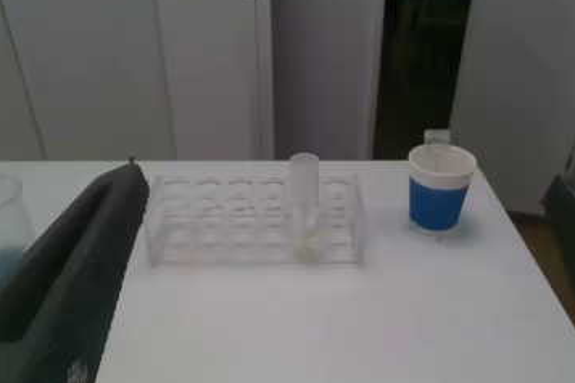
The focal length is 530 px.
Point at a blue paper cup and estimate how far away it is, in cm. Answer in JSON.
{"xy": [443, 164], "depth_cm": 62.1}
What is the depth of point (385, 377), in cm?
46.0
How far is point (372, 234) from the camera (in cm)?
63.5
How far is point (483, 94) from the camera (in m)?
1.645
